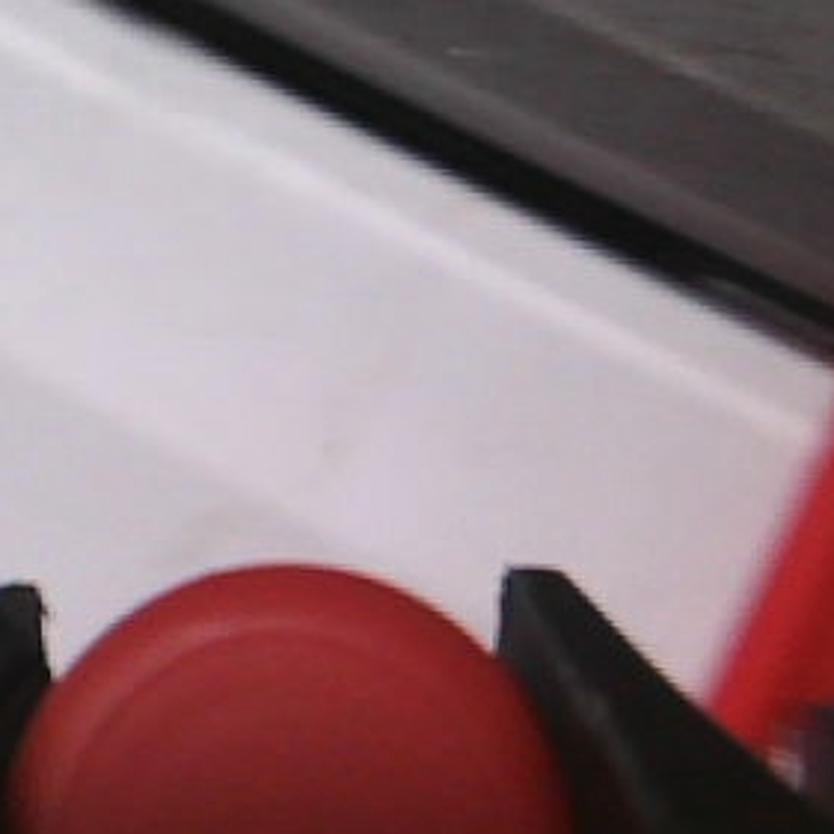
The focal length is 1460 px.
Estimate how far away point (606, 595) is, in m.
0.357
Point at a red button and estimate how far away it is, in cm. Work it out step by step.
Location: (292, 823)
Opposite edges: (10, 801), (565, 801)
Size in the image = 565 - 10 = 555 px
Physical size ≈ 3.2 cm
Depth = focal length * physical size / size in the image = 1460 * 3.2 / 555 = 8.4 cm
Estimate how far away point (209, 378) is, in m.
0.378
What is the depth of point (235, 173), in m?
0.404
